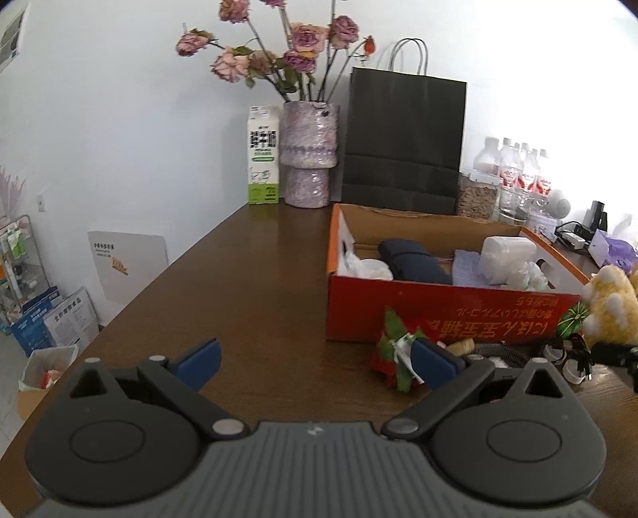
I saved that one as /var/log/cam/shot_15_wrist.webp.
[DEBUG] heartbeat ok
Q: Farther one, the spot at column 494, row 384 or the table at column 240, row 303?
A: The table at column 240, row 303
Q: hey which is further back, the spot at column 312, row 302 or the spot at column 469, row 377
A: The spot at column 312, row 302
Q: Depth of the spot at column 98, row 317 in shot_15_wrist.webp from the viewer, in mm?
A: 1174mm
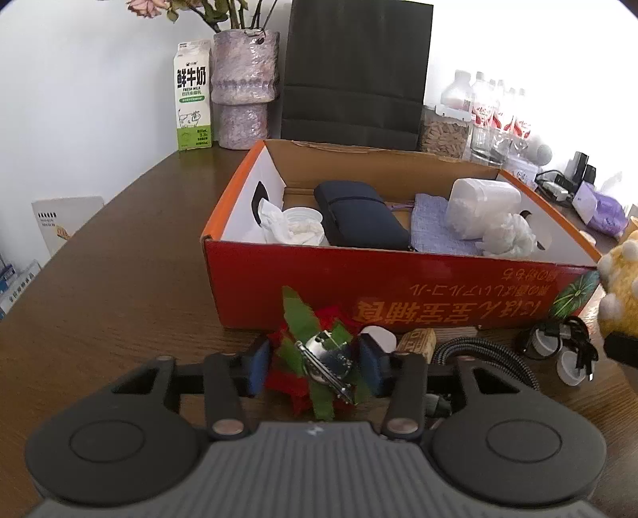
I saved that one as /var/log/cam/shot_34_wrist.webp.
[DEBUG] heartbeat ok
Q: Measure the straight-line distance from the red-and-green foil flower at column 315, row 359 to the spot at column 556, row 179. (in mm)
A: 848mm
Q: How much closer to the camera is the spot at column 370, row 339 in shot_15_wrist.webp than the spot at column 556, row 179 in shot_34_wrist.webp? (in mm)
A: 319mm
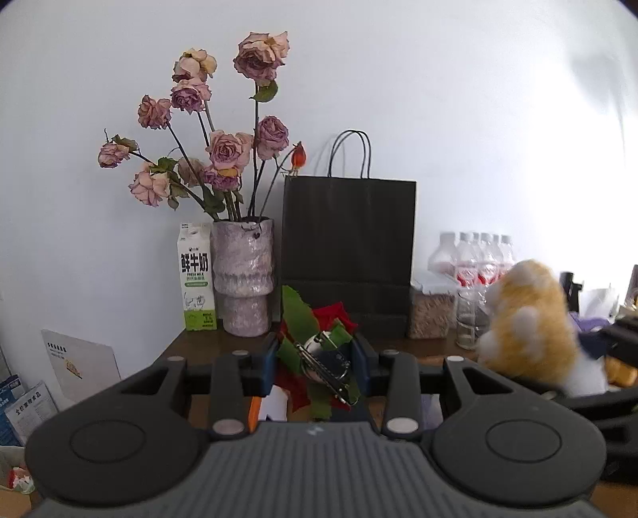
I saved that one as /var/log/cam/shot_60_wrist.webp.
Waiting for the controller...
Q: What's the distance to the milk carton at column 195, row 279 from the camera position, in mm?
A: 599mm
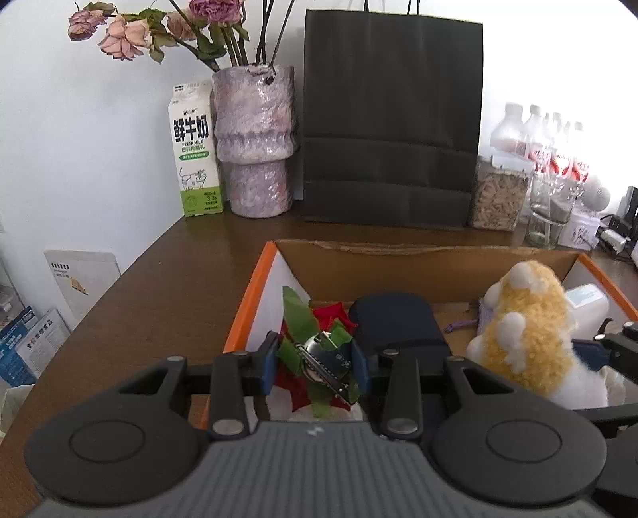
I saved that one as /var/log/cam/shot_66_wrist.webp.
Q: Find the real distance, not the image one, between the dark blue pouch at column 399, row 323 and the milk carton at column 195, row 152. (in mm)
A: 414mm
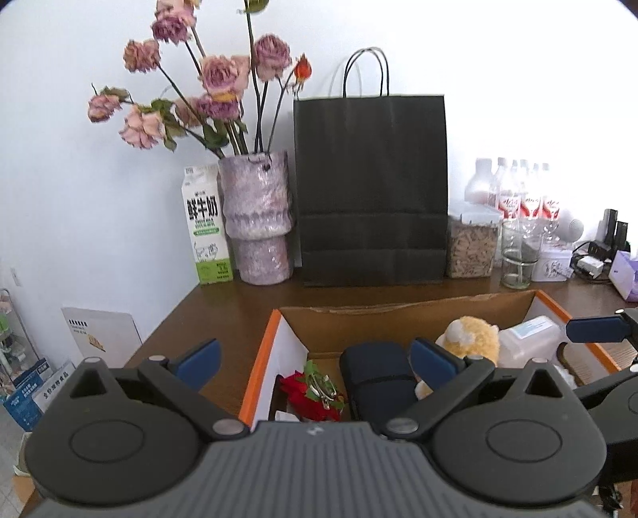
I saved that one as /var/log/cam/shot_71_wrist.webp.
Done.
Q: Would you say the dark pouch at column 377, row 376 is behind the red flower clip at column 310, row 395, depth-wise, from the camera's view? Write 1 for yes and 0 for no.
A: 1
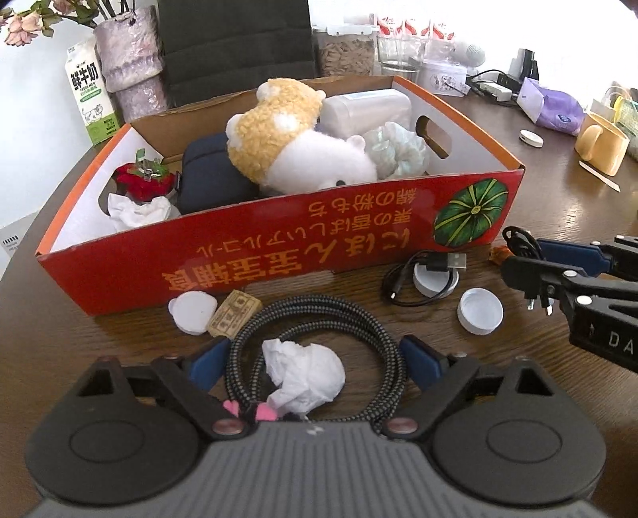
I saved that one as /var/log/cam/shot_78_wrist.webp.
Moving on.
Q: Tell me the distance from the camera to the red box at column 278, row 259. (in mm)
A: 174mm
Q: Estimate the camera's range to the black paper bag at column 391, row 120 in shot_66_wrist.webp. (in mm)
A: 370mm
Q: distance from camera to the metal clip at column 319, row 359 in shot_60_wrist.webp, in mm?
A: 135mm
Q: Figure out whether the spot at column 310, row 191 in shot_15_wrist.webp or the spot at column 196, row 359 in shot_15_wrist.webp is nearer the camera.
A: The spot at column 196, row 359 in shot_15_wrist.webp
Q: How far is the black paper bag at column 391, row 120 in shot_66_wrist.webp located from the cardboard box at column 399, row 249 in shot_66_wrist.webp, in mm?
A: 228mm
